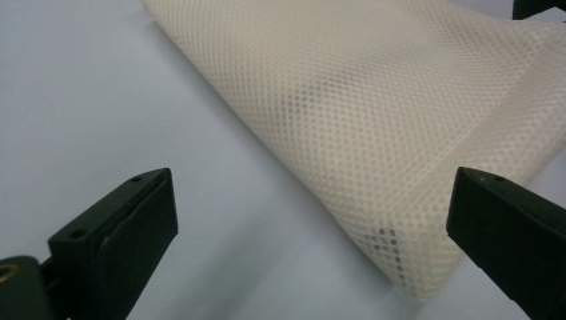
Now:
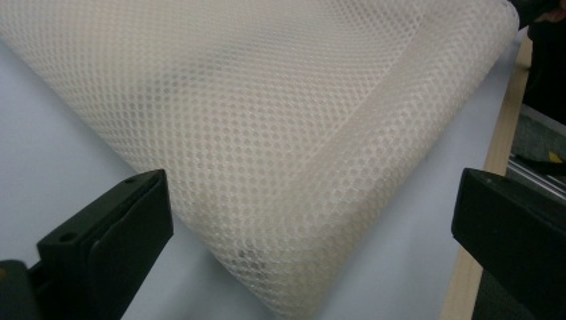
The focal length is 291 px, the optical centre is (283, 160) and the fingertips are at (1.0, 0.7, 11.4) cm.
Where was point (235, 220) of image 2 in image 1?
[378, 203]
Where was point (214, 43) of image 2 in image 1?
[346, 58]
